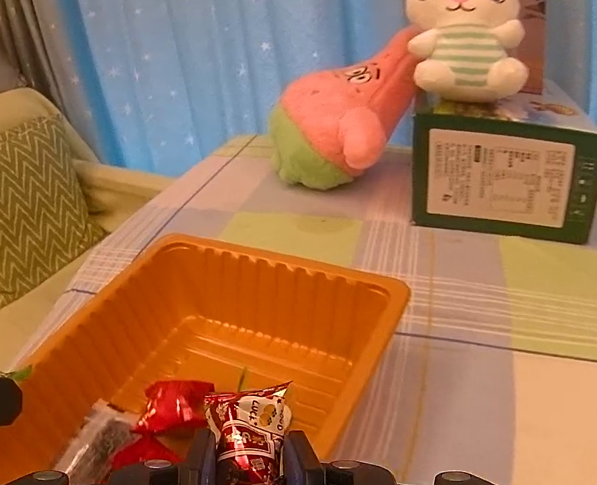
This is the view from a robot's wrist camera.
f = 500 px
[request] Hey, which is nearer the camera, the surface at (195, 406) or the surface at (501, 372)?
[reply] The surface at (195, 406)
[request] how far away is the surface at (13, 349) from the surface at (221, 185)
[reply] ~61.2 centimeters
[request] What's the distance from my viewpoint to the surface at (13, 349)?
[reply] ~90.4 centimeters
[request] the surface at (221, 185) further than 32 centimeters from cam
Write 1 for yes and 0 for no.
[reply] 1
[request] distance from the surface at (501, 372) to the surface at (26, 311)?
[reply] ~100.9 centimeters
[request] The surface at (26, 311) is how far from the camera?
[reply] ~101.0 centimeters
[request] The surface at (195, 406) is how far from the surface at (430, 355)?
[reply] ~18.4 centimeters
[request] Distance of the surface at (450, 348) from the lens?
[reply] ~38.0 centimeters
